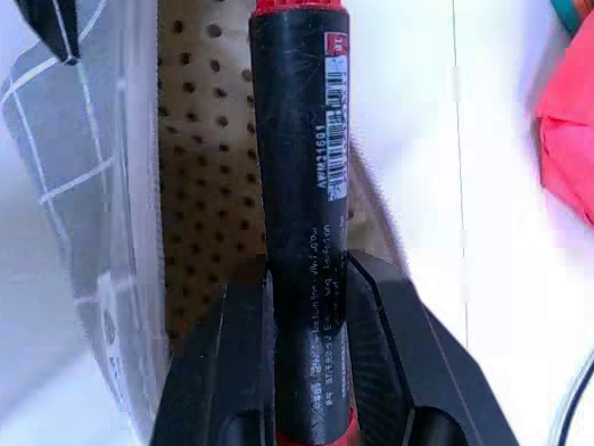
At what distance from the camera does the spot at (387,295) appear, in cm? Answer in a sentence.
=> The distance between the lens and the spot at (387,295) is 7.7 cm.
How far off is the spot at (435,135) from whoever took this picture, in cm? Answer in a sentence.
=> The distance between the camera and the spot at (435,135) comes out to 30.4 cm.
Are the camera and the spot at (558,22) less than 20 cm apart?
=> no
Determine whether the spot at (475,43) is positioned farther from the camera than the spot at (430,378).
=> yes
